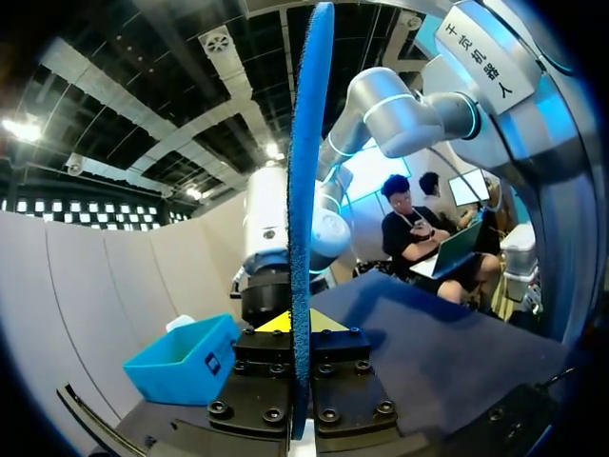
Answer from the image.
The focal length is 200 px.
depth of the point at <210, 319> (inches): 26.8
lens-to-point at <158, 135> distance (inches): 132.1
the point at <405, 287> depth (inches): 24.4
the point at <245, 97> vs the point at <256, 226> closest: point at <256, 226>
